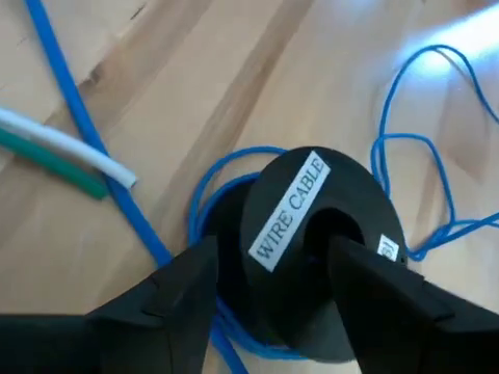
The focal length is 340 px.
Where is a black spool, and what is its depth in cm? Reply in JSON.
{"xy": [280, 302], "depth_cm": 9.2}
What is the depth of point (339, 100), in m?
0.163
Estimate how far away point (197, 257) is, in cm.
8.3
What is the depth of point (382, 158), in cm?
16.6
